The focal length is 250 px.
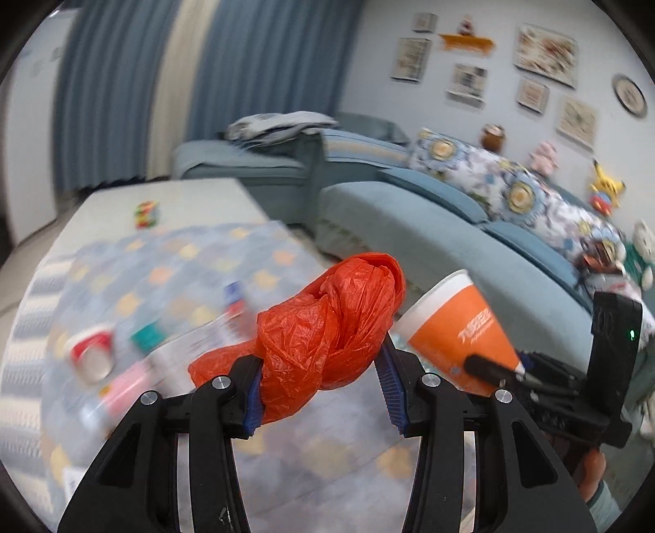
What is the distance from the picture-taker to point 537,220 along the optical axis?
894 mm

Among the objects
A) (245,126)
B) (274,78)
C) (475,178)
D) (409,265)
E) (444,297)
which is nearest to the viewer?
(444,297)

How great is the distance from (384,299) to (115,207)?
90.9cm

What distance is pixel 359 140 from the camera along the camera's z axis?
126.9 cm

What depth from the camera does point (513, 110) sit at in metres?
1.030

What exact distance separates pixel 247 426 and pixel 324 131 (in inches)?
53.02

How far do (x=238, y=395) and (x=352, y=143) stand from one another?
4.510ft

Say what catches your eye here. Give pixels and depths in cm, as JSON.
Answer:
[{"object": "knotted orange plastic bag", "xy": [327, 328], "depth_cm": 9.7}, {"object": "cluttered bench", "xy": [123, 205], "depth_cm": 62.3}]

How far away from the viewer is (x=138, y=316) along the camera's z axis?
12.35 inches

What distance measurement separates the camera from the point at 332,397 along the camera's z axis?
293mm

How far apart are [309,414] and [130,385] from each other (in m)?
0.208

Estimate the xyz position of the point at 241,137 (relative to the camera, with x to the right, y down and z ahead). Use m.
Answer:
(-0.542, -0.840, 1.362)

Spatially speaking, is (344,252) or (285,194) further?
(285,194)

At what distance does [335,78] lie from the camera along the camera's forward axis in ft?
6.683

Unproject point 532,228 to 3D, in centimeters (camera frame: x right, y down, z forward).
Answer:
(99.9, -21.2, 91.4)

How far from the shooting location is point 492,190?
1092 mm

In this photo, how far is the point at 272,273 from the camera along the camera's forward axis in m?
0.488

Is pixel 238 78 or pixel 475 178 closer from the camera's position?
pixel 475 178
